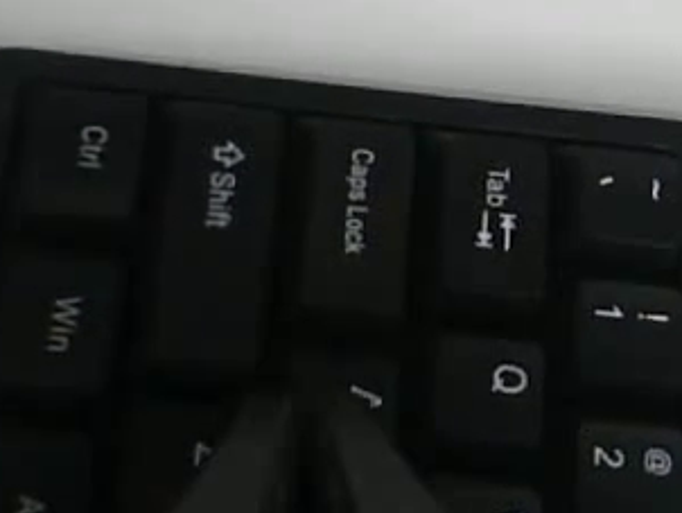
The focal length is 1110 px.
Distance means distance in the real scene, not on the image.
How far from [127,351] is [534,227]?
5.8cm

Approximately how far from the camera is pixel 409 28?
7.25 inches

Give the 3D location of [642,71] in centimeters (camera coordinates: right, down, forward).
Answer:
(5.0, -3.1, 18.8)

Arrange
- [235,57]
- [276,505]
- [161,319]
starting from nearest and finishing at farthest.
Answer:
[276,505] < [161,319] < [235,57]

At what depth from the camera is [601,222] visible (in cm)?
15.5

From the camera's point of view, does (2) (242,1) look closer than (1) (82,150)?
No

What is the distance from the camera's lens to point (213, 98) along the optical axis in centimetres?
15.8

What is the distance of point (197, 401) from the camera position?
143 millimetres

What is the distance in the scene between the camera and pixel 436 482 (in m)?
0.143

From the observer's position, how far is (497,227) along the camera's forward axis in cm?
15.4

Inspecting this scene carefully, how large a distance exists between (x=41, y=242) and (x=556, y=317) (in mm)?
70

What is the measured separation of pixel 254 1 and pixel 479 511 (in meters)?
0.090

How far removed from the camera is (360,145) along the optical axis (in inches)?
6.10

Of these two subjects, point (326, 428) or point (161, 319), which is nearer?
point (326, 428)

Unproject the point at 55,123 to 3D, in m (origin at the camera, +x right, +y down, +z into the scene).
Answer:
(-0.040, -0.019, 0.152)

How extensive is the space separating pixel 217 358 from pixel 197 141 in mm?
31

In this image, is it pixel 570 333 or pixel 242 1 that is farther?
pixel 242 1

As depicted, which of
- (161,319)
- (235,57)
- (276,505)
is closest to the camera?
(276,505)

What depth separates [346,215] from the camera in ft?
0.498

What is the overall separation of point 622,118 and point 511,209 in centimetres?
2.4

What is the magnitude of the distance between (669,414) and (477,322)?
0.090 feet

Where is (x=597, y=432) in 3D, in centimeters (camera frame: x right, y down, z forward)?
(3.3, 2.3, 14.7)

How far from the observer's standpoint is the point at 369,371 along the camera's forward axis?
0.481 ft
